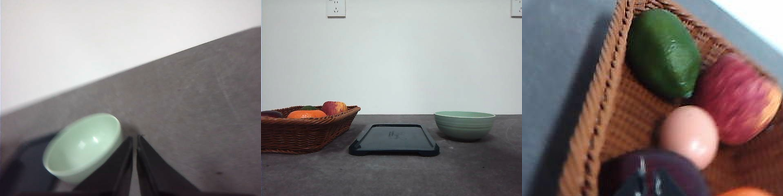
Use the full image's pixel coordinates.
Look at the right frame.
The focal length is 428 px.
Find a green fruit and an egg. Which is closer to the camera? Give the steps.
Green fruit: at (663, 51), depth ≈ 35.7 cm
Egg: at (688, 136), depth ≈ 30.2 cm
Comparison: 30.2 < 35.7
Closer to the camera: egg
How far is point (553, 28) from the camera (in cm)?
37.5
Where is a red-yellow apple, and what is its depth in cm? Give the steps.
Pixel: (741, 98)
Endpoints: (700, 77), (767, 125)
Size in the image = √((767 − 700)² + (125 − 77)²) = 82 px
True size ≈ 7.0 cm
Depth = focal length × true size / size in the image = 428 × 7.0 / 82 = 36.5 cm
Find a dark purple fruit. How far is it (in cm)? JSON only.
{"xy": [616, 170], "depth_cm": 21.5}
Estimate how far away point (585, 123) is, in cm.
21.3
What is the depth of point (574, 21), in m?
0.41
